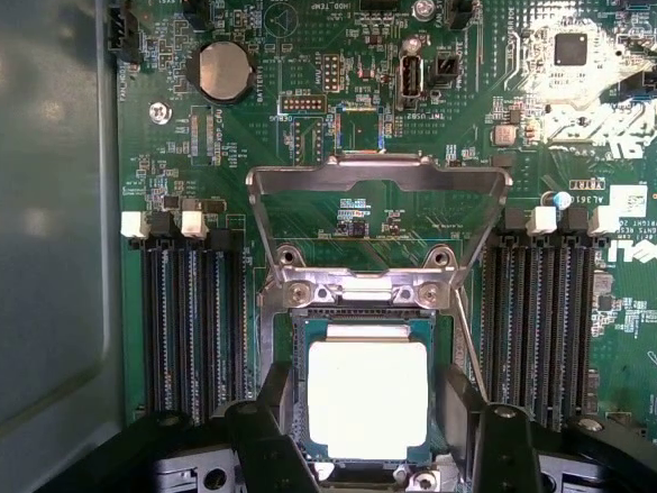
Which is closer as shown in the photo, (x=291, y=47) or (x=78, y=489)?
(x=78, y=489)

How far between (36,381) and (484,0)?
0.19 m

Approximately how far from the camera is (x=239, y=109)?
0.16m

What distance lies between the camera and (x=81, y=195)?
0.14m

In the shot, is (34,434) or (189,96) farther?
(189,96)

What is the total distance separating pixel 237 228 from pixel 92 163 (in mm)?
54

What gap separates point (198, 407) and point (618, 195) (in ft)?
0.56

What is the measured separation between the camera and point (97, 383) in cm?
15.3

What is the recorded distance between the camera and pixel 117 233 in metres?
0.16

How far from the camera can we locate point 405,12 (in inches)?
6.08

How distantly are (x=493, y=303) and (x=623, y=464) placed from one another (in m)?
0.07

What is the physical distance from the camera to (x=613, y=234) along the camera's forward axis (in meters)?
0.16

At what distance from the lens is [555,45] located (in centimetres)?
15.3

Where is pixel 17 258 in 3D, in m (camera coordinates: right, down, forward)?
(-0.083, 0.003, 0.116)

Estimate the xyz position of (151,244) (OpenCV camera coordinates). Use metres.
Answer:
(-0.060, -0.001, 0.149)

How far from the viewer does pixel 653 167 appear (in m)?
0.15

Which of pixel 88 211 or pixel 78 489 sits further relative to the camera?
pixel 88 211
